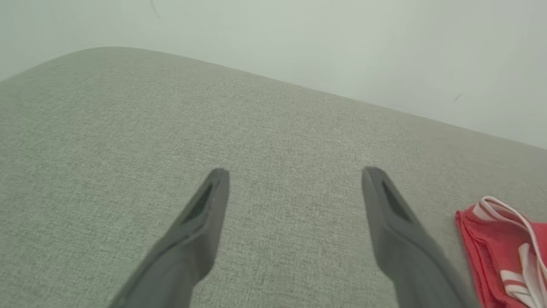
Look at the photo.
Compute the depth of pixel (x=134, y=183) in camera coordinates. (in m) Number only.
0.238

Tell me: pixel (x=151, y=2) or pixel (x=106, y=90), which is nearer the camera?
pixel (x=106, y=90)

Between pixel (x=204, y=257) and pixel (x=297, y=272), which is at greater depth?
pixel (x=297, y=272)

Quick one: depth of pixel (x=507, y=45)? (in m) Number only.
0.541

